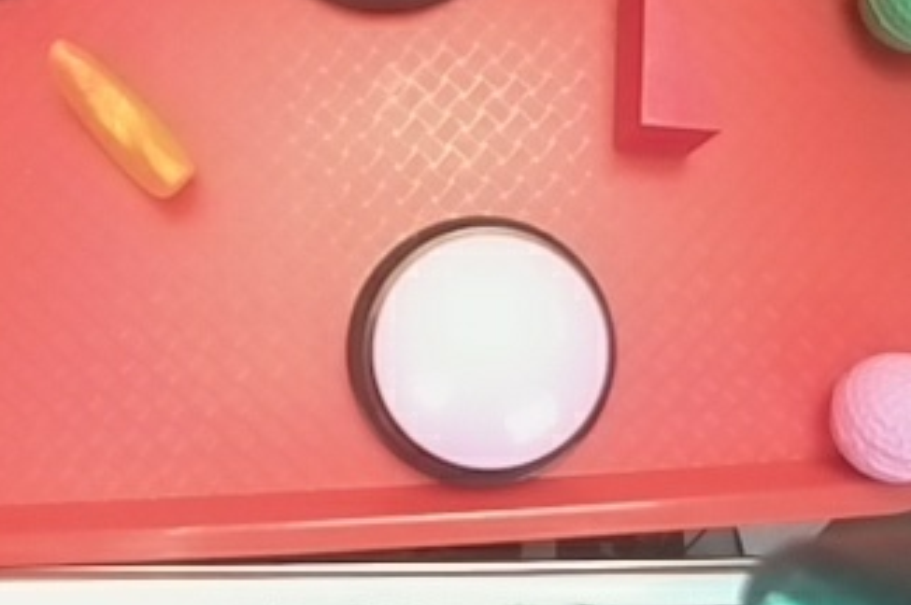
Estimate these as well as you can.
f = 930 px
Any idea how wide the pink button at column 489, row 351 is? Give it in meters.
Roughly 0.08 m

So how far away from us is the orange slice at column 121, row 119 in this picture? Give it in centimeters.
Roughly 30 cm

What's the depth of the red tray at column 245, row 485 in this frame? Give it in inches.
Roughly 12 in

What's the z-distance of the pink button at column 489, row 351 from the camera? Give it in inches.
Roughly 11 in

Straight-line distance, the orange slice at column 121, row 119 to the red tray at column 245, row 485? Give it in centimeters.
Roughly 13 cm

